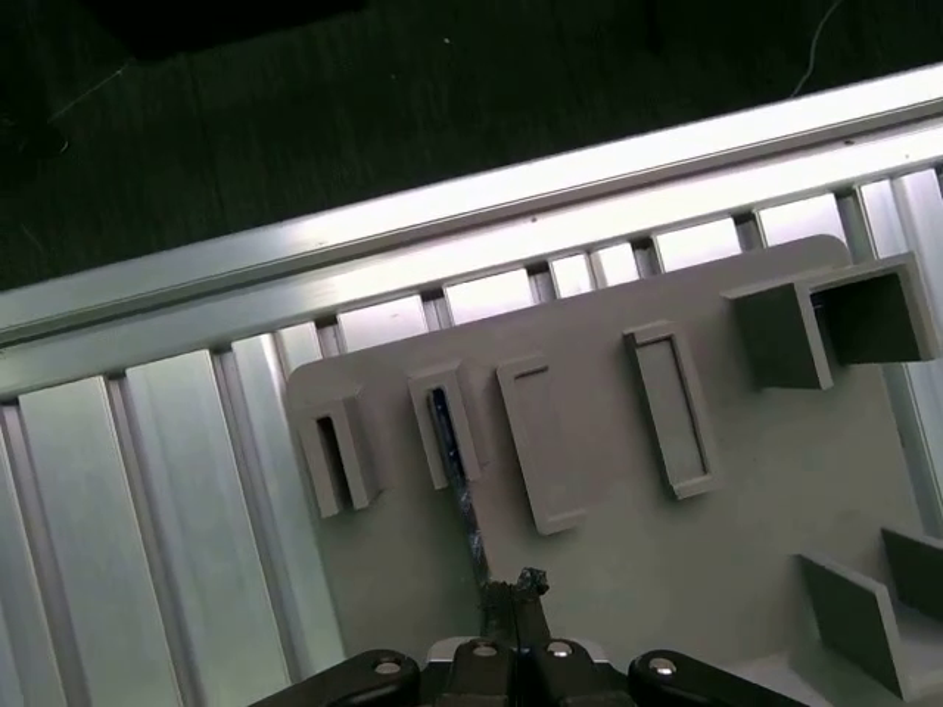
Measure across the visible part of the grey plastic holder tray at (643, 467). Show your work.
Physical size ~ 20.7 cm
Opposite edges: (313, 485), (905, 469)
Apparent size = sqrt((905 - 313)**2 + (485 - 469)**2) = 592 px
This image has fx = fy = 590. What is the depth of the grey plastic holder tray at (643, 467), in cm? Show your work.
Distance = focal length * physical size / apparent size = 590 * 20.7 / 592 = 20.6 cm
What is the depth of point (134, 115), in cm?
102.7
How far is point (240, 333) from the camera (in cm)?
21.1
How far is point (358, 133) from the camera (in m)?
1.027
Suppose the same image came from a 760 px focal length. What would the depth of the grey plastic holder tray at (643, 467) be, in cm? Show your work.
Distance = focal length * physical size / apparent size = 760 * 20.7 / 592 = 26.6 cm
